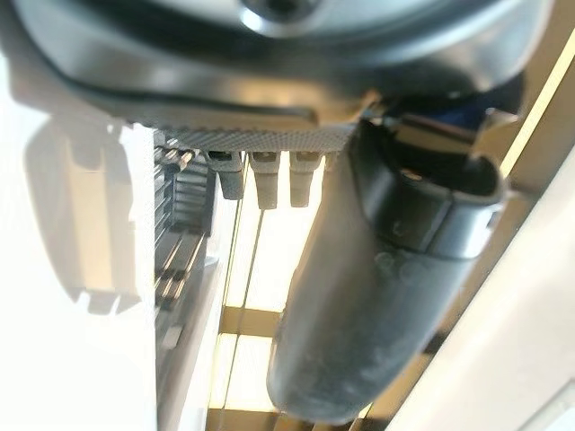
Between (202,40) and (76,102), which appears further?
(76,102)

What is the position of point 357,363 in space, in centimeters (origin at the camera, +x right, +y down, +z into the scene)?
(1.4, 3.2, 6.4)

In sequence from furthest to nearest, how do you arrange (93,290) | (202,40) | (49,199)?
(93,290), (49,199), (202,40)

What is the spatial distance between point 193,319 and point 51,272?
48.2 cm

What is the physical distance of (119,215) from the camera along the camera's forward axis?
3.75 inches

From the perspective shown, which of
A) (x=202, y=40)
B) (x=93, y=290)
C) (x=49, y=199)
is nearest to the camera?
(x=202, y=40)

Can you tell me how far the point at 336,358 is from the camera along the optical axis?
0.07 meters

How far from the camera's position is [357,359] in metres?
0.06

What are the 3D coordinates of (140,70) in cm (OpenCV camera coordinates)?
(-2.6, -2.6, 4.6)

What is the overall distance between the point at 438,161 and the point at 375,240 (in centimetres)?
1.8

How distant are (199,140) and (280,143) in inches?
0.89

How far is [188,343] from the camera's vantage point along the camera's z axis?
45.6cm

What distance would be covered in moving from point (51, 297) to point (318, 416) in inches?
3.07

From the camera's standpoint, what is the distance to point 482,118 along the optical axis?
5.0cm

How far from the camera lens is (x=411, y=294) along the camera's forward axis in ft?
0.17

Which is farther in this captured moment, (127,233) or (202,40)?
(127,233)

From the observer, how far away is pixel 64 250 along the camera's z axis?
7.2cm

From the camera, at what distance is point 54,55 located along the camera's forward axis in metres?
0.04

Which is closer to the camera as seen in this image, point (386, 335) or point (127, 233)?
point (386, 335)

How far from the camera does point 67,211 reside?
2.78 inches

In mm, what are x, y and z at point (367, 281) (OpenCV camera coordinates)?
(13, 11, 54)

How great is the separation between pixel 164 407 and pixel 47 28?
435 millimetres

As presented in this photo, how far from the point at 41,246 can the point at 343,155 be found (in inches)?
2.84
